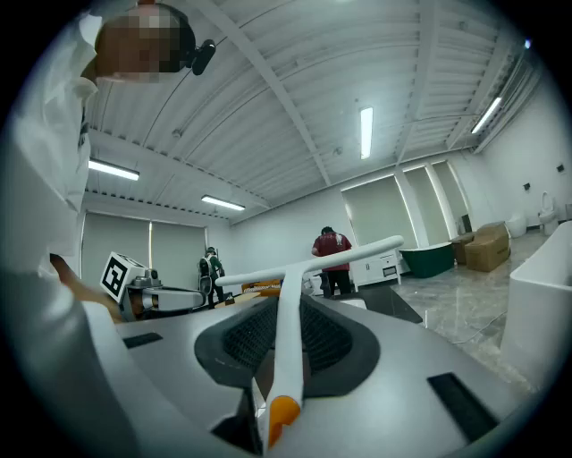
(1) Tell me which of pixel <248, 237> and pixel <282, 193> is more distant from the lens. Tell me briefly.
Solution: Pixel <248, 237> is farther.
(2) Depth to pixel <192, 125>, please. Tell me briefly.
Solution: 1.29 meters, roughly.
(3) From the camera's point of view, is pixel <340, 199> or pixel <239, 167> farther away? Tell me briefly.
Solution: The farther one is pixel <340, 199>.
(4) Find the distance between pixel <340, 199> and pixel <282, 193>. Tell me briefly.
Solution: 1.66 meters
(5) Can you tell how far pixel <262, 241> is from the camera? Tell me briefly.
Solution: Maybe 4.41 meters.
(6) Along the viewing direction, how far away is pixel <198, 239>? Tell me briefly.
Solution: 3.96 meters.
